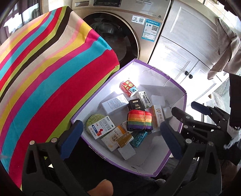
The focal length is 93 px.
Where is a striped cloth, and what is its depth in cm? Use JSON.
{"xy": [45, 78], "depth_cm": 18.5}
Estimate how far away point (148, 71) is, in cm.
33.5
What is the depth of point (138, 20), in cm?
31.6
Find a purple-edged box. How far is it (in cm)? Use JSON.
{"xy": [156, 70], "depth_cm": 31.2}
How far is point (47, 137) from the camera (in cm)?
12.4
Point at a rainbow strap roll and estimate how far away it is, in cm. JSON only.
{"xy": [139, 122], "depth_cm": 24.3}
